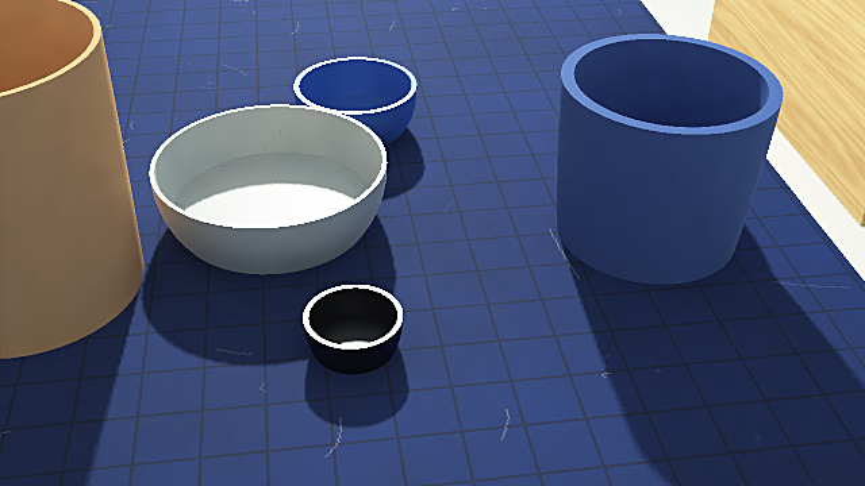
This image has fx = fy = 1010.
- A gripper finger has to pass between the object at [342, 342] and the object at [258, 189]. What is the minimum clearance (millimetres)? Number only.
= 23
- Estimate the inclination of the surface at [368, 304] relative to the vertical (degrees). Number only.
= 9
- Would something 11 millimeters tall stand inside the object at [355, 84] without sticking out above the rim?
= yes
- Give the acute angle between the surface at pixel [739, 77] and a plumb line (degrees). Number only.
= 1
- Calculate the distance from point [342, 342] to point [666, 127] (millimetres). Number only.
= 125
